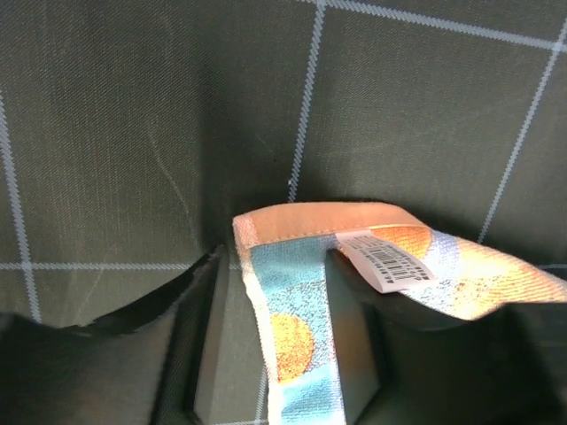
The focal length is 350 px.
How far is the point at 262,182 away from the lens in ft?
0.47

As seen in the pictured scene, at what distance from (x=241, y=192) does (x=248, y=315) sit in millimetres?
64

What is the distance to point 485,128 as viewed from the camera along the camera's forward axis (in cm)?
15.3

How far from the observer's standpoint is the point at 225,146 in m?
0.14

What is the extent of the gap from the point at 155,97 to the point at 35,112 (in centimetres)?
4.0

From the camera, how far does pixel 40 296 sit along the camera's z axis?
0.14 metres

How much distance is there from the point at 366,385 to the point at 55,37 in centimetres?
13.7

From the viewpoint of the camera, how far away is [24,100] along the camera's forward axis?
116 millimetres

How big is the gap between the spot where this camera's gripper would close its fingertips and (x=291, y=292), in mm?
19

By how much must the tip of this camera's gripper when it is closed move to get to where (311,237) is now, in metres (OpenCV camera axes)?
(0.014, -0.009, -0.009)

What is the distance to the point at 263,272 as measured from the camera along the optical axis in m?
0.15

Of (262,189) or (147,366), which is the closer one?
(147,366)

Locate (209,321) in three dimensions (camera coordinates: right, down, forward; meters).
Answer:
(-0.023, 0.033, 0.108)

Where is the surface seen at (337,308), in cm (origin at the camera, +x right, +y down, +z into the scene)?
(1.8, 3.2, 11.7)

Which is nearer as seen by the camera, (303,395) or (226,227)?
(226,227)

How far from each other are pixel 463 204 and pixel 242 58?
0.12 metres

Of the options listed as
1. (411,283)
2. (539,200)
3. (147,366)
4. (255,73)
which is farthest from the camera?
(539,200)

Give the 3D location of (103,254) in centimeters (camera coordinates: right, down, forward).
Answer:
(-7.5, 1.7, 14.3)

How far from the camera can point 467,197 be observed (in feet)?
0.55

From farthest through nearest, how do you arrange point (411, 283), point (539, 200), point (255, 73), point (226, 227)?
point (539, 200)
point (226, 227)
point (255, 73)
point (411, 283)

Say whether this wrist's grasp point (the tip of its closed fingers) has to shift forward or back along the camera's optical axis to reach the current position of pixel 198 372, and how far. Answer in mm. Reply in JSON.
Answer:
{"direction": "back", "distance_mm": 54}

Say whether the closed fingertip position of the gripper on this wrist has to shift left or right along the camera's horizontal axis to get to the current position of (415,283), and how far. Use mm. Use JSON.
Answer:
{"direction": "right", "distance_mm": 44}

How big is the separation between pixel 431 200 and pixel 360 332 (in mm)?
99

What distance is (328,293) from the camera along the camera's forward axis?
5.51 inches

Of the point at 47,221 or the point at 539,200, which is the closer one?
the point at 47,221

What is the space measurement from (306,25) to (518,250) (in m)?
0.16

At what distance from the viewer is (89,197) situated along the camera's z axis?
5.21 inches
